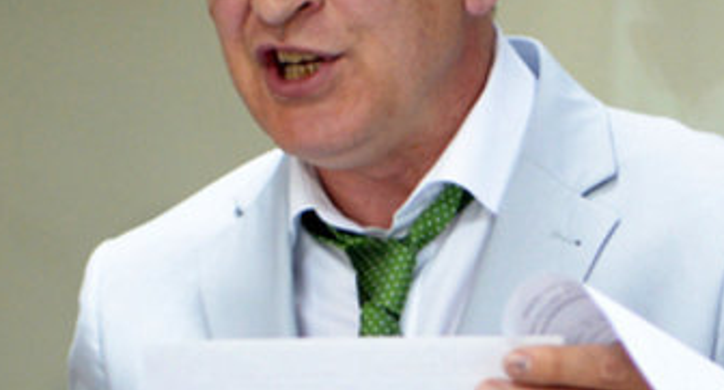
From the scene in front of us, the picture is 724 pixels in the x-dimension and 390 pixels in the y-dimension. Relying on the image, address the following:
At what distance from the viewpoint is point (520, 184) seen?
9.78 ft

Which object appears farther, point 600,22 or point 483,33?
point 600,22

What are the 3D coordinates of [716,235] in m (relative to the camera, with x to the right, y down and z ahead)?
(0.32, 0.04, 2.83)

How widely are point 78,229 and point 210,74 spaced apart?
0.35 meters

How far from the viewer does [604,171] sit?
9.89 ft

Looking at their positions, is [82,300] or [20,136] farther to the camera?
[20,136]

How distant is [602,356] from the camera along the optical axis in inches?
74.1

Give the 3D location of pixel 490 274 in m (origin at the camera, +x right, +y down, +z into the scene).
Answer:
(0.12, 0.07, 2.90)

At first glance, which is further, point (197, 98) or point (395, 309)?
point (197, 98)

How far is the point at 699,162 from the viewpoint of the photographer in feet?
9.82

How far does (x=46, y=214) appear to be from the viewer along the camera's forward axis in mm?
5449

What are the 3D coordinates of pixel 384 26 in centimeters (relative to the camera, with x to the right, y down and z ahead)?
(2, -15, 285)

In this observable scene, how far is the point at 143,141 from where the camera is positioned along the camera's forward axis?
17.9 feet

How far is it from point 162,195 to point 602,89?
789 mm

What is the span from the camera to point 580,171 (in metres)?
3.03

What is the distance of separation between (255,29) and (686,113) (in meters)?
2.57

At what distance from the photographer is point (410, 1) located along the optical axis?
289 cm

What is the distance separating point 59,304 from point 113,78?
0.40 meters

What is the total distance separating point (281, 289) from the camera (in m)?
3.08

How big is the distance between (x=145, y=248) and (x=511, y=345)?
1466 millimetres

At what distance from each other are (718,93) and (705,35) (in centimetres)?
10
